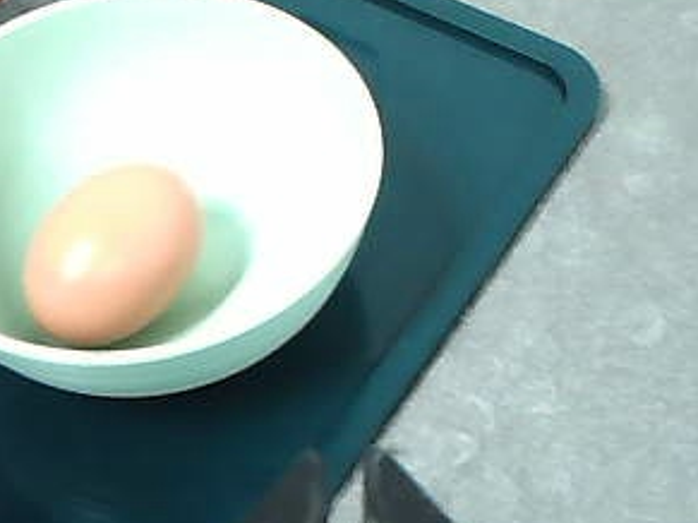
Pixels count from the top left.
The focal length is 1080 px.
Input: What's the distance to the point at x=133, y=109 from the camera position, in metres?
Output: 0.338 meters.
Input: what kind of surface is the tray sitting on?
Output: it's on a flat, mottled grey surface.
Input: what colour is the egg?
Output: it's a light brown, peachy colour.
Input: Is the egg near x=111, y=255 or is the tray near x=466, y=116 the farther one from the camera?
Output: The tray.
Input: Is the gap between the camera and the point at x=435, y=281 smaller than 0.2 meters? Return a boolean.
Output: False
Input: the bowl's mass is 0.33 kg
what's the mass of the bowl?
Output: the bowl's mass is 0.33 kg.
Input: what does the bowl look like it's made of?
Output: smooth plastic, it seems
Input: distance between the tray near x=466, y=116 and the egg near x=111, y=255, in metres?
Output: 0.143 meters.
